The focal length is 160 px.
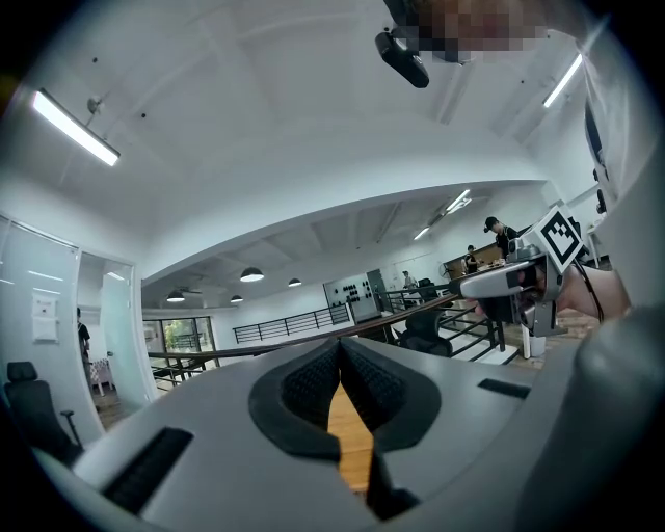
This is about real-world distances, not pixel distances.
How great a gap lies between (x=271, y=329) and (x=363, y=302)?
4721 millimetres

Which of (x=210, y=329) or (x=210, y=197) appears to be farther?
(x=210, y=329)

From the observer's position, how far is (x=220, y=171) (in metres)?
1.89

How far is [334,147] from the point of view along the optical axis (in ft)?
5.90

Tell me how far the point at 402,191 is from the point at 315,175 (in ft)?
3.41

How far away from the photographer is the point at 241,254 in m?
4.67

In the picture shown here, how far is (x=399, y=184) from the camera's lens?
64.17 inches

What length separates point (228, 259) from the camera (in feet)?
14.72

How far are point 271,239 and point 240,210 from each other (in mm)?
3083

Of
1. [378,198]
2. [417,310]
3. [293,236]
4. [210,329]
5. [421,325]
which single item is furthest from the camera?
[210,329]

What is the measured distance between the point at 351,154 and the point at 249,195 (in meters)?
1.39

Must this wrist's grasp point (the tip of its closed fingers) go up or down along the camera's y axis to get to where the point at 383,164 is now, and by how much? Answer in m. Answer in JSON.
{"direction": "up", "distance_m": 1.281}

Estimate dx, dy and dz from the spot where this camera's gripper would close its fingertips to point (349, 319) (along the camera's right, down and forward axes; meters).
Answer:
(0.712, 2.560, 7.057)

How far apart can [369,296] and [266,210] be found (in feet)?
22.12

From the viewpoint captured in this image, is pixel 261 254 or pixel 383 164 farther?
pixel 261 254

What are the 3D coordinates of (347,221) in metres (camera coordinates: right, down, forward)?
(0.433, -1.403, 5.052)

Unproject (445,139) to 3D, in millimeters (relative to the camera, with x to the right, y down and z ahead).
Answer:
(1735, -1956, 1762)

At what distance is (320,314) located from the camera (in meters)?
7.27

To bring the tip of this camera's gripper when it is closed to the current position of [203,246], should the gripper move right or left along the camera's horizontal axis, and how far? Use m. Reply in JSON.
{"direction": "left", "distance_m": 1.670}

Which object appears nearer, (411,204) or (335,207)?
(335,207)

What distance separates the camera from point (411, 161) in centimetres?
168.9

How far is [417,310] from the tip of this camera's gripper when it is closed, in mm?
1591

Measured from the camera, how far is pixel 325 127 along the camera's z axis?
6.184 ft

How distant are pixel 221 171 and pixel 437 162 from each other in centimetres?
312.5

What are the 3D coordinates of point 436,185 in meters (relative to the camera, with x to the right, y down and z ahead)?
(1.259, -0.972, 1.612)

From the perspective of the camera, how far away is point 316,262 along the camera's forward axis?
766.6 centimetres

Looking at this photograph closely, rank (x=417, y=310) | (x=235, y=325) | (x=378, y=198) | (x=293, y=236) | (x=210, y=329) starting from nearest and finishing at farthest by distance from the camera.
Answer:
(x=417, y=310) < (x=378, y=198) < (x=293, y=236) < (x=210, y=329) < (x=235, y=325)
